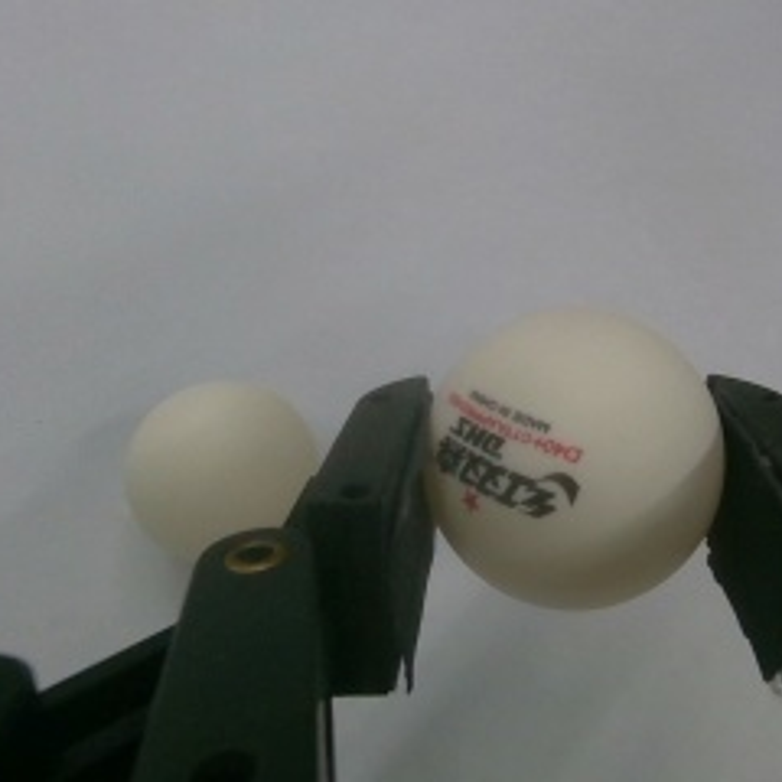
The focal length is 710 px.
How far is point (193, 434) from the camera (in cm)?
14.1
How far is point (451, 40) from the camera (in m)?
0.297
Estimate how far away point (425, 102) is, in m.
0.271
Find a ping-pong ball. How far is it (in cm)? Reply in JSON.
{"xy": [578, 438], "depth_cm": 6.8}
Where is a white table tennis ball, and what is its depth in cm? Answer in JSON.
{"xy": [223, 448], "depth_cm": 14.2}
